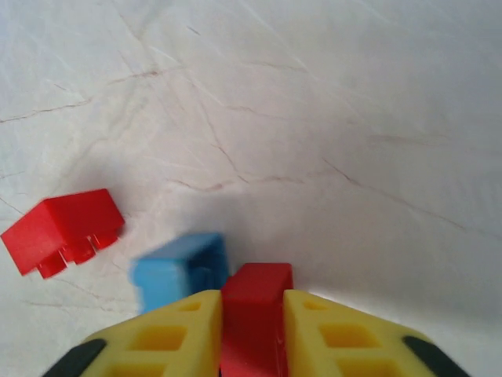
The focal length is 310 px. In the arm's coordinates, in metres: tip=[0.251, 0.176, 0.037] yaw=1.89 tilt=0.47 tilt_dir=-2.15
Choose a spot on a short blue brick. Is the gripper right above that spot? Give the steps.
Short blue brick: at (189, 266)
Spot straight below the gripper: (252, 305)
Offset right in the image ≈ -0.022 m
Offset up in the image ≈ 0.008 m
Image right, in the arm's axes = (cos(yaw), sin(yaw)) = (cos(1.89), sin(1.89)) = (-0.314, 0.949)
Image up, in the arm's axes = (-sin(yaw), cos(yaw)) = (-0.949, -0.314)
Move = offset right · image right + offset up · image up = -0.022 · (-0.314, 0.949) + 0.008 · (-0.949, -0.314) = (-0.001, -0.023) m
New position = tip + move = (0.251, 0.176) + (-0.001, -0.023) = (0.250, 0.153) m
Length of the move = √((-0.001)² + (-0.023)²) = 0.023 m
Lined up (within 0.02 m)? 0.023 ≥ 0.02, so no
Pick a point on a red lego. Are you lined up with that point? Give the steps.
Red lego: at (65, 227)
Spot straight below the gripper: (252, 305)
Offset right in the image ≈ -0.075 m
Offset up in the image ≈ 0.019 m
Image right, in the arm's axes = (cos(yaw), sin(yaw)) = (cos(1.89), sin(1.89)) = (-0.314, 0.949)
Image up, in the arm's axes = (-sin(yaw), cos(yaw)) = (-0.949, -0.314)
Move = offset right · image right + offset up · image up = -0.075 · (-0.314, 0.949) + 0.019 · (-0.949, -0.314) = (0.006, -0.077) m
New position = tip + move = (0.251, 0.176) + (0.006, -0.077) = (0.257, 0.099) m
Length of the move = √(0.006² + (-0.077)²) = 0.077 m
Lined up (within 0.02 m)? 0.077 ≥ 0.02, so no
